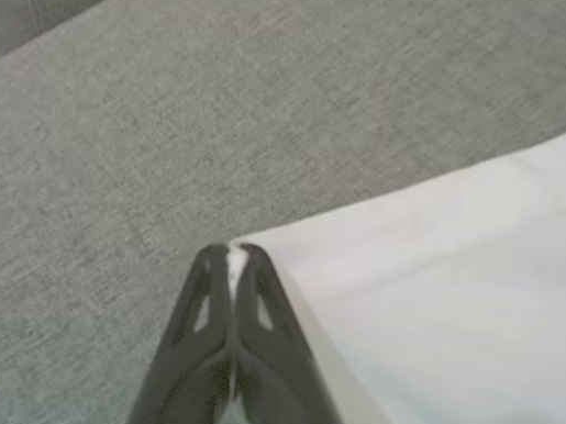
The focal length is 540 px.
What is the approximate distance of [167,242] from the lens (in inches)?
4.79

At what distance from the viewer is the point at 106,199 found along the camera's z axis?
0.414 ft

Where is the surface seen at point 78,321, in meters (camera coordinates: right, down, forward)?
(-0.045, 0.024, 0.114)

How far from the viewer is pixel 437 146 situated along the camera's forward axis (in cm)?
13.3

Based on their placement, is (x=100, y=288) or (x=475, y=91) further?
(x=475, y=91)

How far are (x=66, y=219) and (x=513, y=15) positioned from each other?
0.127 m

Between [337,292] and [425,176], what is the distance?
3.5 cm

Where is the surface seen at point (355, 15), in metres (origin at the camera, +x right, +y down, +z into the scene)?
(0.019, -0.054, 0.149)

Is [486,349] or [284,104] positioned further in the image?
[284,104]

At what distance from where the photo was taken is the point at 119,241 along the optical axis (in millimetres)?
121

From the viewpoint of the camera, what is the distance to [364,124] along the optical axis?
13.4 centimetres

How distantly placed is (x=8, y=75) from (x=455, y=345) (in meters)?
0.140

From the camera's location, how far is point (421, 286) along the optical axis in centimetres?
12.2

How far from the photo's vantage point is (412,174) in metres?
0.130

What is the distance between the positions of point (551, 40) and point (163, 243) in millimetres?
112

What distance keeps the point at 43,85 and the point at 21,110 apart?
10 mm

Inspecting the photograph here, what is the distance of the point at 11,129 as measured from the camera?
138mm

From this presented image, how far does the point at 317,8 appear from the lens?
0.151m

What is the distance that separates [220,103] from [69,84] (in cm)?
4.4

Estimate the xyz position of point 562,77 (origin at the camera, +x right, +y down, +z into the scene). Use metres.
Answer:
(0.070, -0.034, 0.141)

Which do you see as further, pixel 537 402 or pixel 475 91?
pixel 475 91
